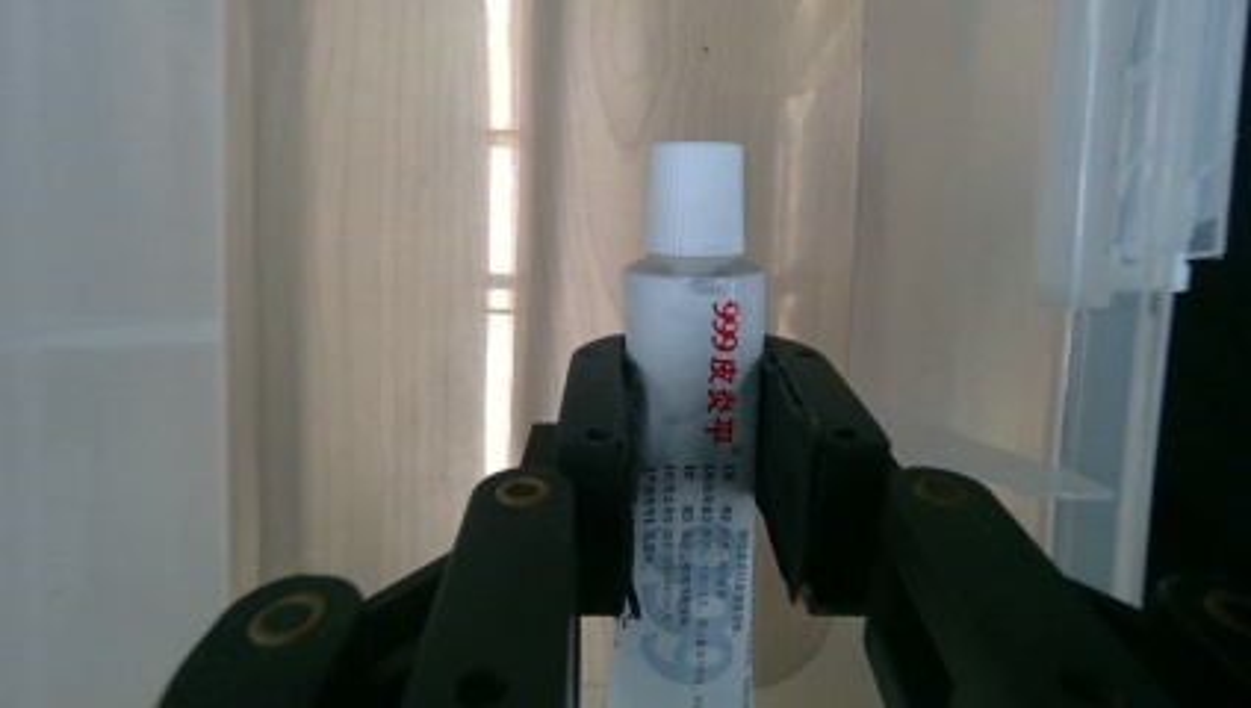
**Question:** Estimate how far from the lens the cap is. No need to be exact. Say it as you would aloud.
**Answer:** nine centimetres

